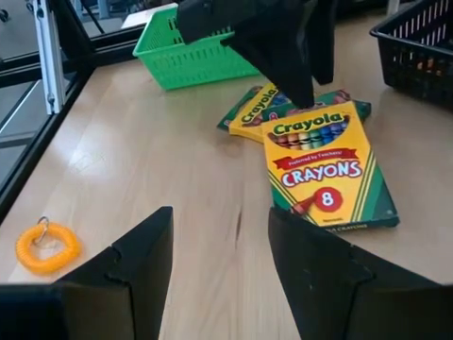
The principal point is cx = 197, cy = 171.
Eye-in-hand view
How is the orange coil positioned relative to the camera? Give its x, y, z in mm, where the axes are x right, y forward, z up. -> [-120, 235, -77]
